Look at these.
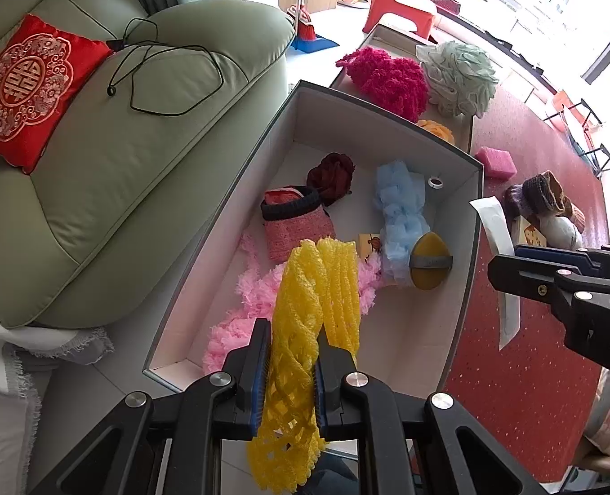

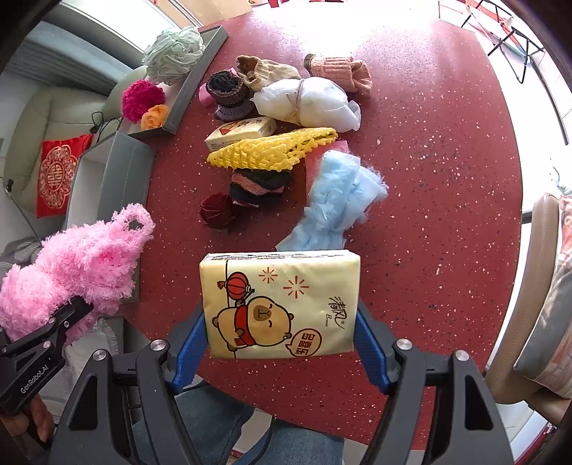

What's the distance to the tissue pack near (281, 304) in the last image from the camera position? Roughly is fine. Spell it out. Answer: four inches
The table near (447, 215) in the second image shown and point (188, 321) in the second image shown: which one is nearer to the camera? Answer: point (188, 321) in the second image shown
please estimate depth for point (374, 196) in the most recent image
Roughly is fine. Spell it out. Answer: six inches
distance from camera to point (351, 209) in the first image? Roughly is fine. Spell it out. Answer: thirteen inches
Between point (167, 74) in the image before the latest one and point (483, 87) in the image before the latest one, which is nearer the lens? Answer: point (483, 87) in the image before the latest one
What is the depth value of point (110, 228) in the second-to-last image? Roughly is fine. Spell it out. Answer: eighteen inches
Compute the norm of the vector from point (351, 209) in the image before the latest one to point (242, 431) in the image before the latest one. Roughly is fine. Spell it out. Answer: eleven inches
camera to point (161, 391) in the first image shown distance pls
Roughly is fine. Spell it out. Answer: twenty-seven inches
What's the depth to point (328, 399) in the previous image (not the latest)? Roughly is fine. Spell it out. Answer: three inches
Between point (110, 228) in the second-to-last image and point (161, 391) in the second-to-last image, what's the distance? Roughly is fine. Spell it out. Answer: twenty-two inches
